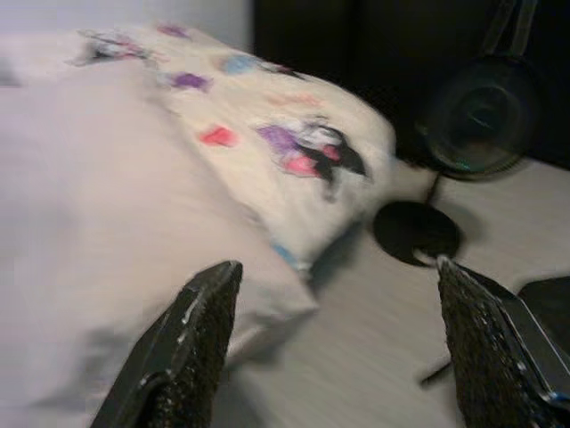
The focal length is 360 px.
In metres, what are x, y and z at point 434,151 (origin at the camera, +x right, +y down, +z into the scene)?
(0.400, -0.166, 1.003)

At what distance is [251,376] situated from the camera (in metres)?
0.869

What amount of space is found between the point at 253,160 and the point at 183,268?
34.8 centimetres

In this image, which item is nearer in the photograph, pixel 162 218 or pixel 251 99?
pixel 162 218

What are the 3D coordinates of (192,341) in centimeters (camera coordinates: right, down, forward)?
(-2.0, 2.7, 7.6)

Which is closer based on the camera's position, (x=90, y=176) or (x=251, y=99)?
(x=90, y=176)

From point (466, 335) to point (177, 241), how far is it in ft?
1.306

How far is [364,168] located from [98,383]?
659mm

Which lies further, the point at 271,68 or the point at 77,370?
the point at 271,68

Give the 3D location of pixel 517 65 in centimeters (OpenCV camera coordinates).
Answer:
(56.8, -36.1, 90.4)

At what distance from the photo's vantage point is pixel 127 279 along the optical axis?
16.01 inches

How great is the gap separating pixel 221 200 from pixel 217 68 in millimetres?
648

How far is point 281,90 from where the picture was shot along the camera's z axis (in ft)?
3.201

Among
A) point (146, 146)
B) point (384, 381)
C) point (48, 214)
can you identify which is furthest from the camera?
point (384, 381)

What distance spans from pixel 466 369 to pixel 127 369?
0.253 ft

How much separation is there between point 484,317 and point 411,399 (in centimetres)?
90.6

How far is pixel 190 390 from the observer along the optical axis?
0.074 metres

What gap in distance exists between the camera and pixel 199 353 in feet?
0.260

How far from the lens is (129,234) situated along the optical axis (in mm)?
436

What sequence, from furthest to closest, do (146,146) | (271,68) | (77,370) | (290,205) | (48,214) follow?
(271,68) > (290,205) > (146,146) > (48,214) > (77,370)

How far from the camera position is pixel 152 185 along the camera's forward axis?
0.487m

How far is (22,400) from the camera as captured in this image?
14.34 inches

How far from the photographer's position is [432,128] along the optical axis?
0.997m
